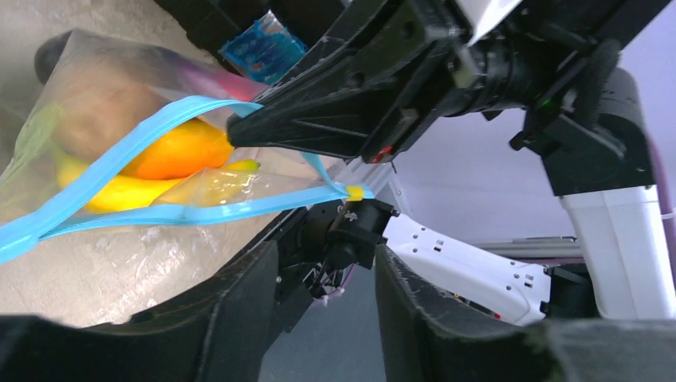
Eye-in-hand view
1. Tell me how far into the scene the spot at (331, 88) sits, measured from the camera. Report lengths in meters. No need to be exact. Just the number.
0.17
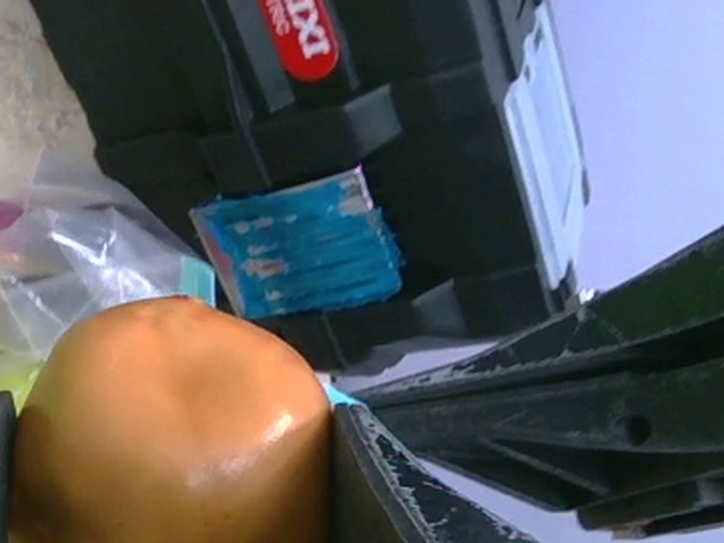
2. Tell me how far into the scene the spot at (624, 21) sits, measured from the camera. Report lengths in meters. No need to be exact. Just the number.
0.62
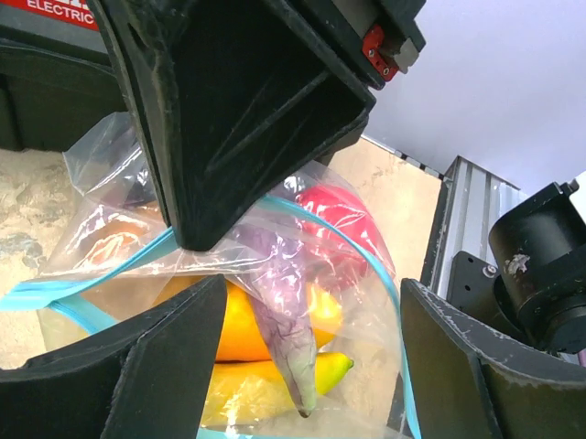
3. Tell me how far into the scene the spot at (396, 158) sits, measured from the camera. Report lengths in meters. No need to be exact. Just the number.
0.51
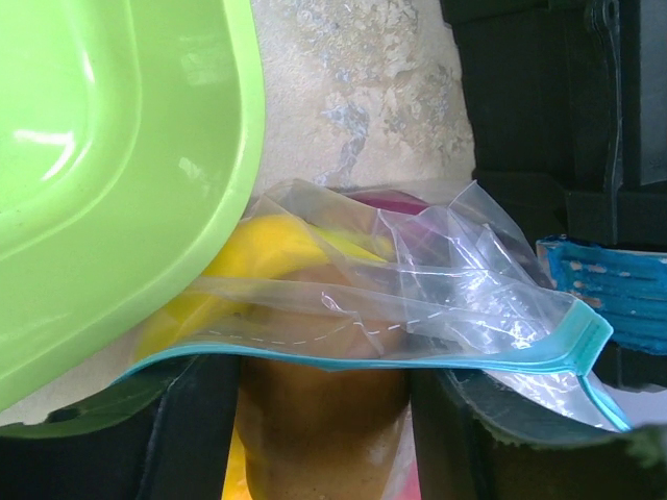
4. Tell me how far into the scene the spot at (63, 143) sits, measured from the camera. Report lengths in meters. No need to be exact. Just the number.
0.17
